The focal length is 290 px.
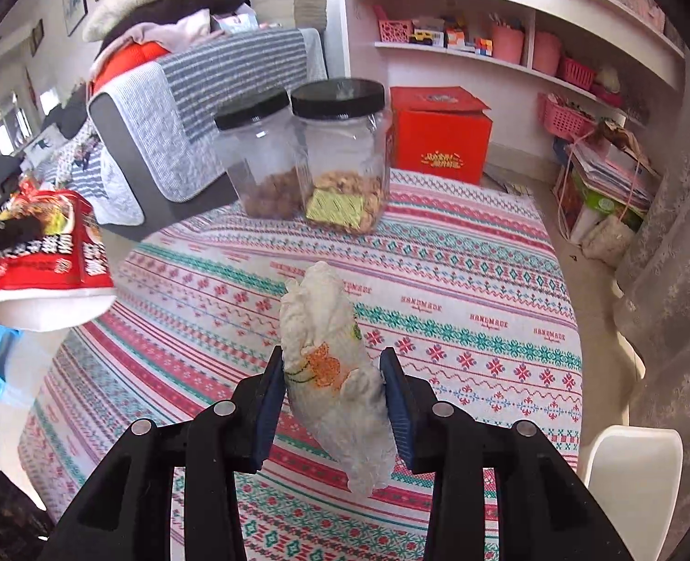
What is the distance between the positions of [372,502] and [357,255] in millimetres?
238

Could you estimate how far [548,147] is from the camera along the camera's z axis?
81.8 centimetres

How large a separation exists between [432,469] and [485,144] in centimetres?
79.5

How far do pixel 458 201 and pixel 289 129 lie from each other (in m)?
0.243

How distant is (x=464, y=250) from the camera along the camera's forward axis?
31.3 cm

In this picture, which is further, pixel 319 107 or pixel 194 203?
pixel 194 203

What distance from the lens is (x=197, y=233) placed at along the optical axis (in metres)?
0.378

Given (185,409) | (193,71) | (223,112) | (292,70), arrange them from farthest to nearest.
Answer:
(292,70) > (193,71) > (223,112) > (185,409)

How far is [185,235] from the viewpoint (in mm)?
377

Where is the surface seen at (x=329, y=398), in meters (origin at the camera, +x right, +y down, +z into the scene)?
(-0.005, 0.041, 0.094)

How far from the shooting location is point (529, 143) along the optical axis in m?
0.857

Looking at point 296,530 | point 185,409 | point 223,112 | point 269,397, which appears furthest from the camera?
point 223,112

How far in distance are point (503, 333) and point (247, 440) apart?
0.252 metres

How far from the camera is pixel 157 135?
400mm

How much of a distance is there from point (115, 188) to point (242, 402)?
715 millimetres

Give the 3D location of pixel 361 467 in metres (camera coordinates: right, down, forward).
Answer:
(0.007, 0.075, 0.098)

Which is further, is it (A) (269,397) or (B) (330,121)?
(B) (330,121)

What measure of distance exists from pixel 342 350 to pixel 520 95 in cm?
114.1

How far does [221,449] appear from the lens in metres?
0.059

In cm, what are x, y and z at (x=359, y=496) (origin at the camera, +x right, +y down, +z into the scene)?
(1.2, 15.8, 16.5)

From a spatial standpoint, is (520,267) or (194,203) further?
(194,203)

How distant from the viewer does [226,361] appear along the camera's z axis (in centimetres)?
24.3

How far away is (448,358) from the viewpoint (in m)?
0.232
